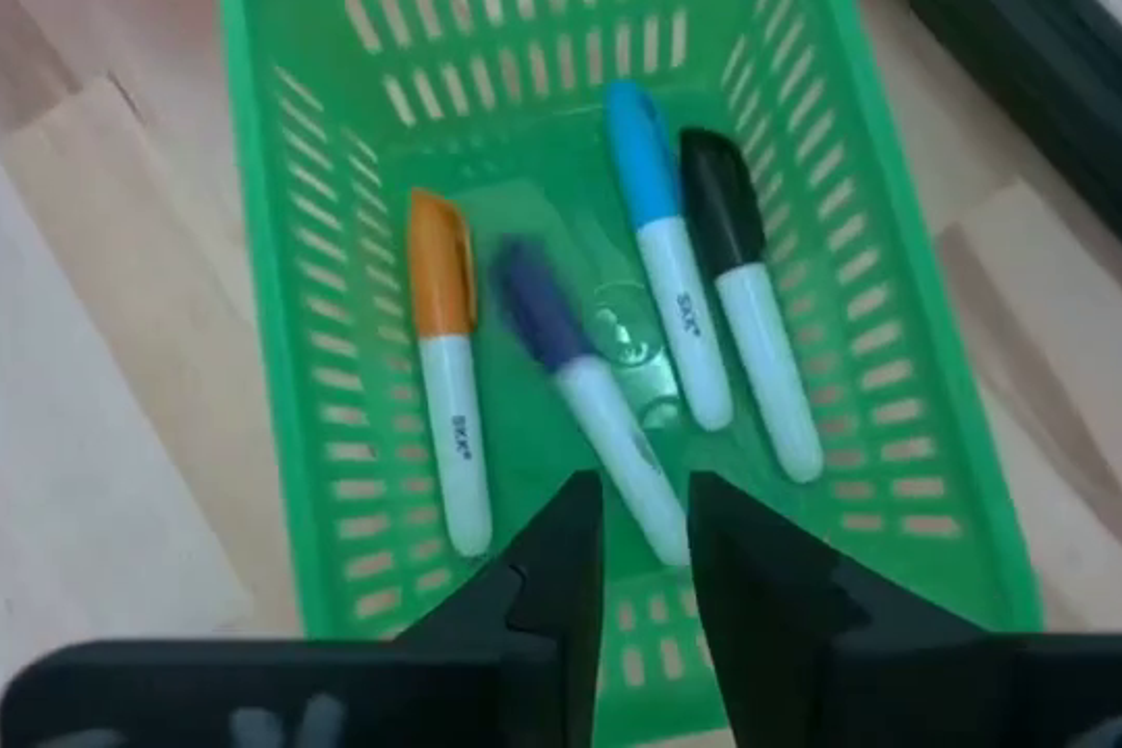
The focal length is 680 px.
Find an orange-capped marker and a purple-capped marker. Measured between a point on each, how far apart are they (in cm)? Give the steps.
Orange-capped marker: pixel (437, 225), depth ≈ 16.4 cm
Purple-capped marker: pixel (532, 300), depth ≈ 16.5 cm
Difference in the image plane ≈ 2.9 cm
Depth difference = 16.5 - 16.4 = 0.1 cm
Distance = sqrt(difference in the image plane^2 + depth difference^2) = sqrt(2.9^2 + 0.1^2) = 2.9 cm
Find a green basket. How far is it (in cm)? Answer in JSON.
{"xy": [399, 94], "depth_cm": 16.1}
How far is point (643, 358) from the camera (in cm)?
16.6
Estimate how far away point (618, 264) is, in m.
0.17
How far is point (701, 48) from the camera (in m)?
0.16
